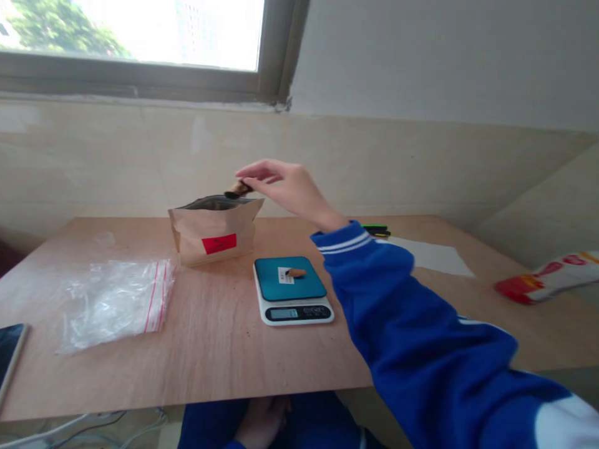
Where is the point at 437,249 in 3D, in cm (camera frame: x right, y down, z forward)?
(36.8, 9.4, 67.1)

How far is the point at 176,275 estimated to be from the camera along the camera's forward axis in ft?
1.23

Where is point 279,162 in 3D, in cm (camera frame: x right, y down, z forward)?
(-2.5, -9.7, 23.6)

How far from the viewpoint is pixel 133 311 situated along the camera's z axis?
263mm

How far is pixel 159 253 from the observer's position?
16.62 inches

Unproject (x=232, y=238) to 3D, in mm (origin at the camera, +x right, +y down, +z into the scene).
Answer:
(-129, 36, 370)

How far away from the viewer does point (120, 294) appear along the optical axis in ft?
0.90

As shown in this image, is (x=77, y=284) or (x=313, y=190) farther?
(x=77, y=284)

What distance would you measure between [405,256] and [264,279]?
10.49 inches

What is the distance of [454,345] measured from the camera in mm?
211

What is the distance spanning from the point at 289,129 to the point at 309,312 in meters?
0.51

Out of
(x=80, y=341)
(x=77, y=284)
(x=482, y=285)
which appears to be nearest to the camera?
(x=80, y=341)

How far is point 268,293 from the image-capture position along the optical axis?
37.7cm

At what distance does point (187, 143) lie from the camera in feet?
1.35

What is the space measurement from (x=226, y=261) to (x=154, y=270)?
0.16 meters

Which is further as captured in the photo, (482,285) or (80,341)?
(482,285)

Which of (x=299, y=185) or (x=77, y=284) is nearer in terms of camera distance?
(x=299, y=185)

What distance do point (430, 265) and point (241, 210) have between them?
523 millimetres

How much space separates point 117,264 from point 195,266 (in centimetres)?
15.2

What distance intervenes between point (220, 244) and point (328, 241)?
231 mm

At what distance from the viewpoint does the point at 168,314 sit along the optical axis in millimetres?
309

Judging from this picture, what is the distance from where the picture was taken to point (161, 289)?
1.044 ft

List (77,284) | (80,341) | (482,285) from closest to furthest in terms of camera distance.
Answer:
(80,341) < (77,284) < (482,285)
